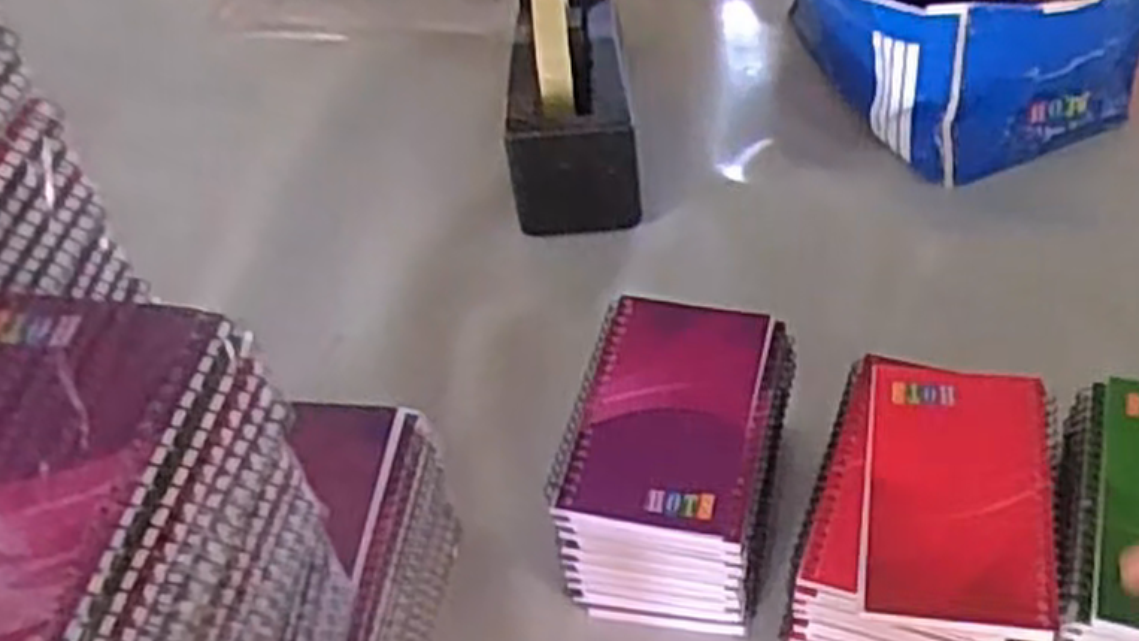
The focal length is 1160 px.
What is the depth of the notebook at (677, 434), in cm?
56.5
